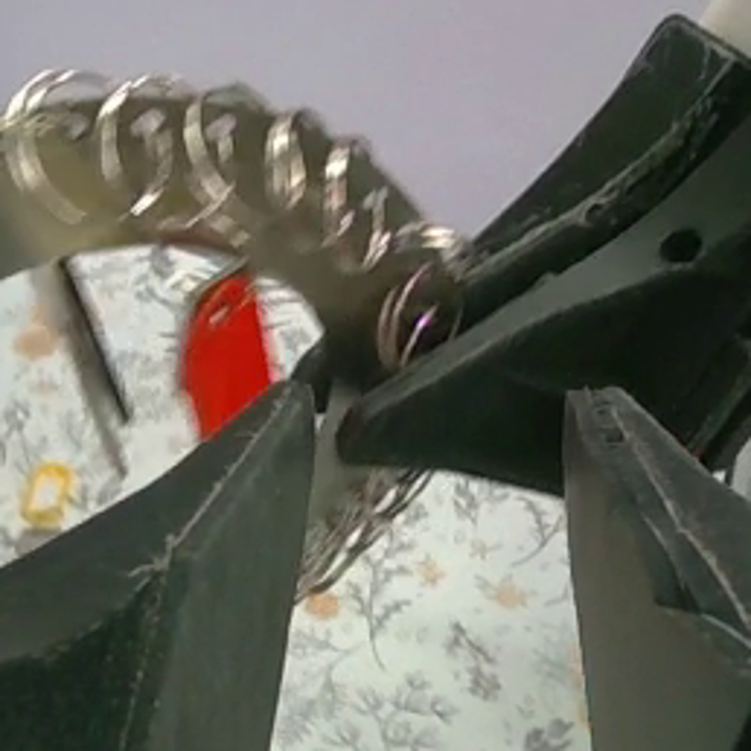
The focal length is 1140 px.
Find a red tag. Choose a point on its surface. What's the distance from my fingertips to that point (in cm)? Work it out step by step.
Where the fingertips would meet: pixel (432, 412), depth ≈ 14.9 cm
Red tag: pixel (225, 342), depth ≈ 17.9 cm
Ahead = object depth - fingertip depth = 17.9 - 14.9 = 3.0 cm
Right of the fingertips ≈ -3.3 cm
Down from the fingertips ≈ -0.7 cm
Distance = √(ahead² + right² + down²) = √(3.0² + (-3.3)² + (-0.7)²) = 4.5 cm
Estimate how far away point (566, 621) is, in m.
0.644
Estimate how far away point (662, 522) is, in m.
0.096
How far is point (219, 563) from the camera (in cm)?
9.1
